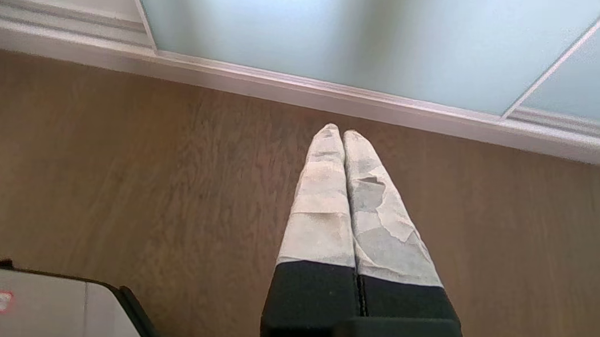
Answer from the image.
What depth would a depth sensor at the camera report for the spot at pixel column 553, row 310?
79.0 centimeters
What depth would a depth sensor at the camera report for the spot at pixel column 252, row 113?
90.0 centimeters
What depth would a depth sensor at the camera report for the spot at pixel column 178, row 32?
78.1 centimeters
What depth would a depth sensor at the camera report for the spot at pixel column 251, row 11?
69.6 centimeters
